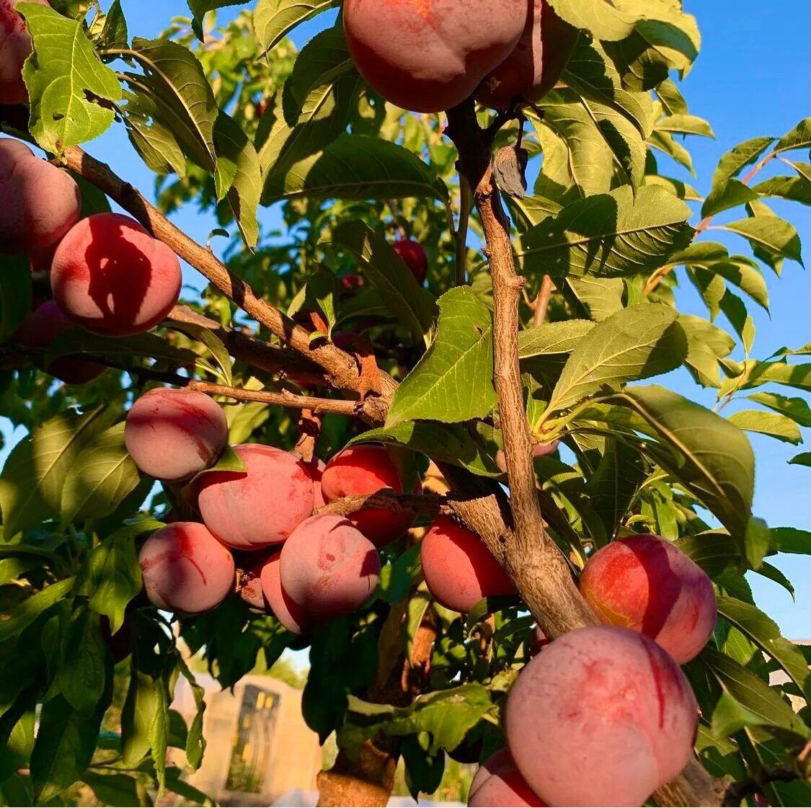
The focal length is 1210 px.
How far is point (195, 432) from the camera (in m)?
0.515
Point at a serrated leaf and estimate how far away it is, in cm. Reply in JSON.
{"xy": [608, 234], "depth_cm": 46.6}
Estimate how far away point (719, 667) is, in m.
0.450
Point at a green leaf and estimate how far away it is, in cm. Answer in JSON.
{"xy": [357, 174], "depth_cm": 51.4}
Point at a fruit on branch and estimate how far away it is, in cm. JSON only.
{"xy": [600, 718], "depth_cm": 35.3}
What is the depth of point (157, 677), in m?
0.605
